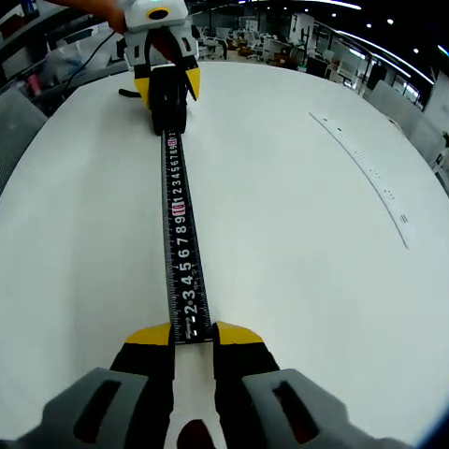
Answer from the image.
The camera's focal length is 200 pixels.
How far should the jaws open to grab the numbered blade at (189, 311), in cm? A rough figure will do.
approx. 2 cm

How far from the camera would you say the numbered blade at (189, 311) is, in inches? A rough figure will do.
approx. 5 in

